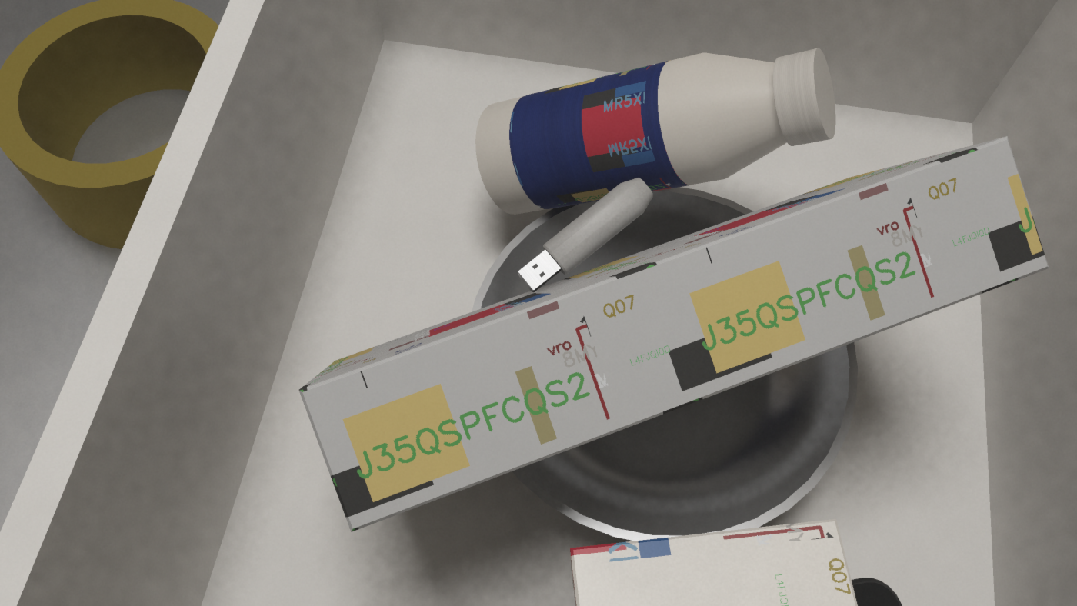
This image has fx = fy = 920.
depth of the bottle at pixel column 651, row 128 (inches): 12.3
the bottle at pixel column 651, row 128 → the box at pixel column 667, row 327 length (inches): 4.0
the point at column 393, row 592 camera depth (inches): 12.9
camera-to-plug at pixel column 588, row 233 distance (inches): 11.9
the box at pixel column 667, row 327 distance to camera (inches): 9.3
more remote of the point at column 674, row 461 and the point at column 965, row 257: point at column 674, row 461
